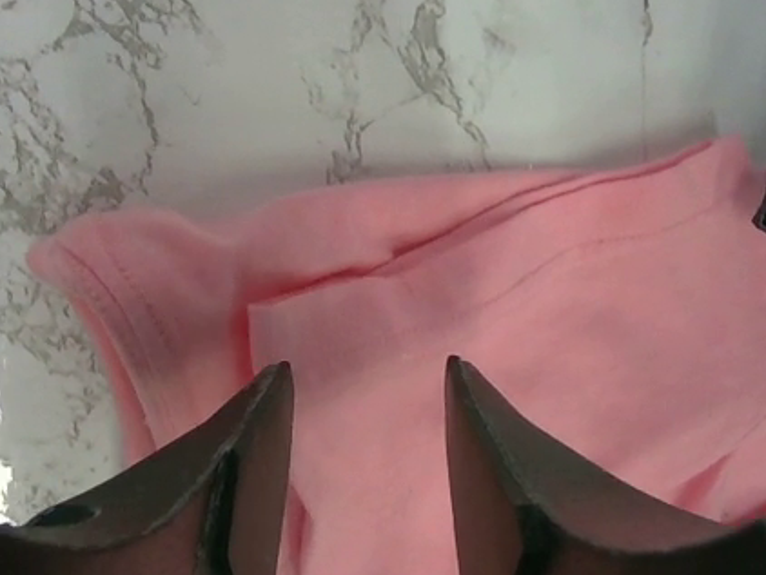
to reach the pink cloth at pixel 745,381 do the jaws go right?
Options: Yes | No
Yes
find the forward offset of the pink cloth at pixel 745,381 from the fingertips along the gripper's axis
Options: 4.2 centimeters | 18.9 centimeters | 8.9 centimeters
4.2 centimeters
